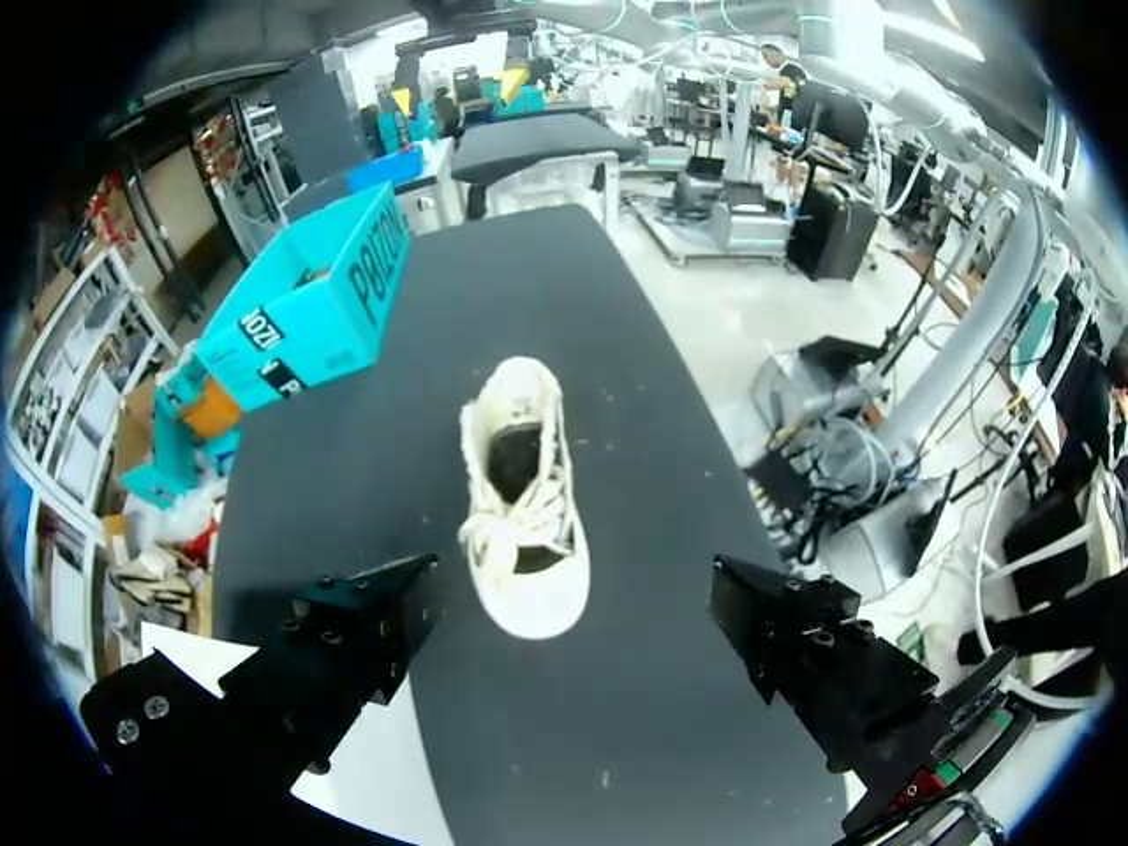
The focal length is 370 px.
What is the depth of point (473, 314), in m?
0.51
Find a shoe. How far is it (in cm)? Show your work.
Location: (522, 510)
Endpoints: (470, 508), (574, 490)
Apparent span = sqrt((574 - 470)^2 + (508 - 490)^2) = 106 px
Real span ≈ 7.9 cm
Distance from the camera = focal length * real span / apparent span = 370 * 7.9 / 106 = 27.6 cm
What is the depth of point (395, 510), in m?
0.35
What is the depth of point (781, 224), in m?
1.66
